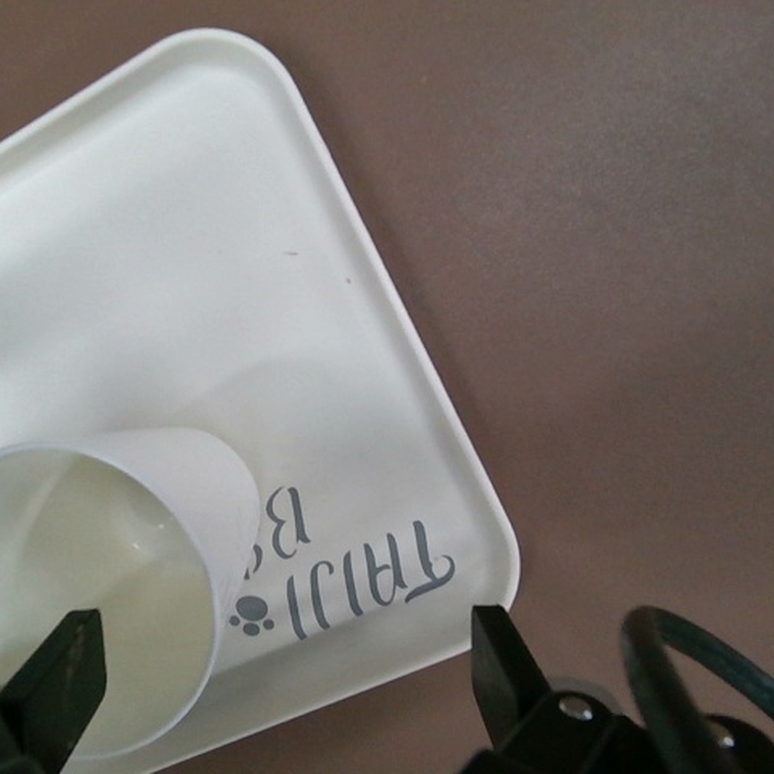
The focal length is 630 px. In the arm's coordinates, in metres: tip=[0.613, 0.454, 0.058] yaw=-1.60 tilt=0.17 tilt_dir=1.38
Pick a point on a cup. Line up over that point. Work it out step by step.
Cup: pixel (133, 524)
Going straight down, the gripper lands at: (322, 545)
Offset right in the picture ≈ -0.065 m
Offset up in the picture ≈ 0.008 m
Picture right, in the arm's axes = (cos(yaw), sin(yaw)) = (cos(-1.60), sin(-1.60)) = (-0.029, -1.000)
Picture up, in the arm's axes = (-sin(yaw), cos(yaw)) = (1.000, -0.029)
Move = offset right × picture right + offset up × picture up = -0.065 × (-0.029, -1.000) + 0.008 × (1.000, -0.029) = (0.010, 0.065) m
New position = tip + move = (0.613, 0.454) + (0.010, 0.065) = (0.623, 0.519) m
Length of the move = √(0.010² + 0.065²) = 0.066 m
Already lined up (within 0.02 m)? 0.066 ≥ 0.02, so no
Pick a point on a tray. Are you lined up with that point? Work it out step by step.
Tray: pixel (157, 258)
Going straight down, the gripper lands at: (322, 545)
Offset right in the picture ≈ -0.056 m
Offset up in the picture ≈ 0.100 m
Picture right, in the arm's axes = (cos(yaw), sin(yaw)) = (cos(-1.60), sin(-1.60)) = (-0.029, -1.000)
Picture up, in the arm's axes = (-sin(yaw), cos(yaw)) = (1.000, -0.029)
Move = offset right × picture right + offset up × picture up = -0.056 × (-0.029, -1.000) + 0.100 × (1.000, -0.029) = (0.102, 0.053) m
New position = tip + move = (0.613, 0.454) + (0.102, 0.053) = (0.715, 0.507) m
Length of the move = √(0.102² + 0.053²) = 0.115 m
Lined up (within 0.02 m)? 0.115 ≥ 0.02, so no
